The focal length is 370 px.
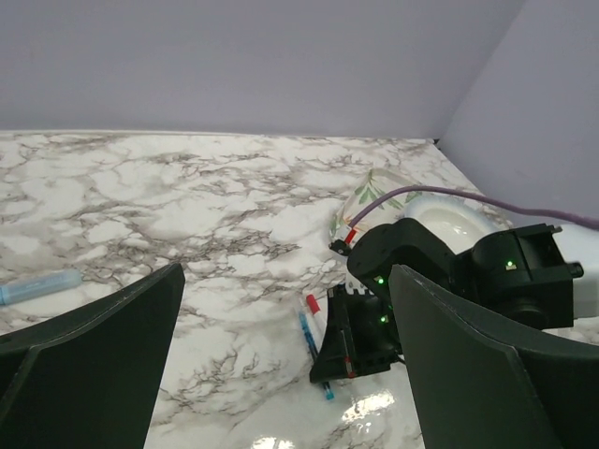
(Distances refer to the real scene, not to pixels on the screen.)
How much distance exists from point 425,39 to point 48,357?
3.047 feet

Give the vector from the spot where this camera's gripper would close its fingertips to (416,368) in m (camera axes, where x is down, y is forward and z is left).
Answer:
(0.026, -0.031, -0.044)

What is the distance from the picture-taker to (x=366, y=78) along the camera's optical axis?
833 millimetres

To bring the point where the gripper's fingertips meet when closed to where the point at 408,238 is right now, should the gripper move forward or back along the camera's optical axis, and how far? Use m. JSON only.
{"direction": "forward", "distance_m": 0.144}

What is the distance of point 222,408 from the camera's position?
16.01 inches

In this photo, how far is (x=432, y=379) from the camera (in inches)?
4.12

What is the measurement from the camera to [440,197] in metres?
0.759

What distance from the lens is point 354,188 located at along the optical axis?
2.551ft

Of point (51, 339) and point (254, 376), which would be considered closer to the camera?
point (51, 339)

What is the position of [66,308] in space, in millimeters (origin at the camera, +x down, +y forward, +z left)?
(95, 436, 283)

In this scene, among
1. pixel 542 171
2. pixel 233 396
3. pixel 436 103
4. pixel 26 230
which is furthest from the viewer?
pixel 436 103

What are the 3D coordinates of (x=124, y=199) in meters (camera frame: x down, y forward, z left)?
(-0.047, 0.583, 0.283)

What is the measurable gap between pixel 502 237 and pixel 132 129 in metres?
0.679

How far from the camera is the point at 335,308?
1.345 feet

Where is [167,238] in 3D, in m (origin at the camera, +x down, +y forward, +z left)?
(0.015, 0.550, 0.203)

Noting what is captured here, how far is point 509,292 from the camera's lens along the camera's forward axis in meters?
0.278

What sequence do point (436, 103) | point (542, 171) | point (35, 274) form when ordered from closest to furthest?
1. point (35, 274)
2. point (542, 171)
3. point (436, 103)

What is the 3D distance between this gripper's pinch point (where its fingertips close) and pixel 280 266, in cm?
42.8

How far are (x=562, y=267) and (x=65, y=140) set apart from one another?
0.738m

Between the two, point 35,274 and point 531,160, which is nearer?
point 35,274

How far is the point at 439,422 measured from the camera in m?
0.099

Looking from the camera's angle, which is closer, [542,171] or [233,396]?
[233,396]

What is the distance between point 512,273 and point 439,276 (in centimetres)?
5.4

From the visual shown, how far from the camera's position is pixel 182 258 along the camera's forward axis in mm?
533

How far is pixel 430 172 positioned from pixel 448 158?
19.9cm

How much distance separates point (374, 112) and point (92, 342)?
3.025 feet

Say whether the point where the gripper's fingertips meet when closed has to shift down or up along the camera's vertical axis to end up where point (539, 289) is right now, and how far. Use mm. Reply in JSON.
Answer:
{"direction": "down", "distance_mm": 27}
